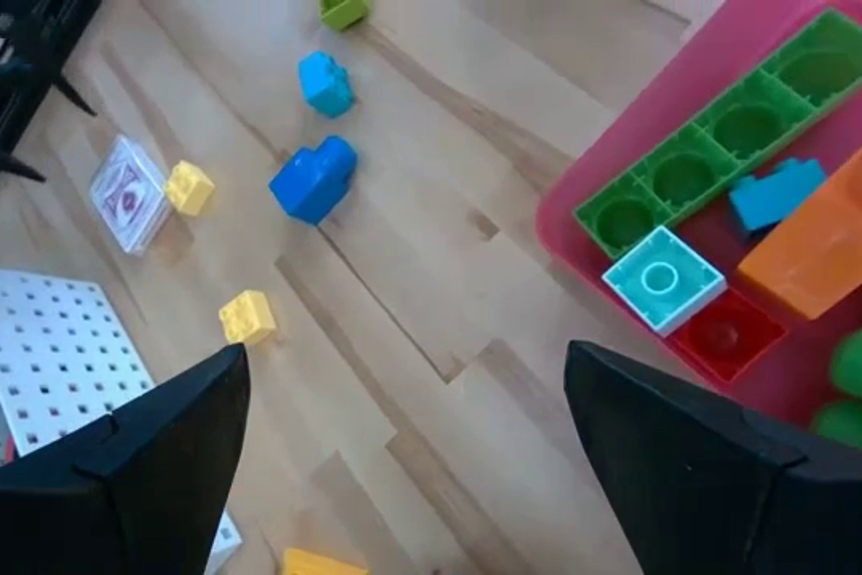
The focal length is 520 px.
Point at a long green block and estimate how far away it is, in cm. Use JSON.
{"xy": [827, 61], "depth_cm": 21.4}
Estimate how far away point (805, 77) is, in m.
0.218
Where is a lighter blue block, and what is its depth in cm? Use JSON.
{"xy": [661, 278], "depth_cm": 21.0}
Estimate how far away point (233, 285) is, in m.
0.408
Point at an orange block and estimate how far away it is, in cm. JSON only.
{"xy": [816, 257], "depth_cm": 18.3}
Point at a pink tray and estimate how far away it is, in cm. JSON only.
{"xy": [781, 385], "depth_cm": 22.9}
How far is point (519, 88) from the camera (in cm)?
31.2
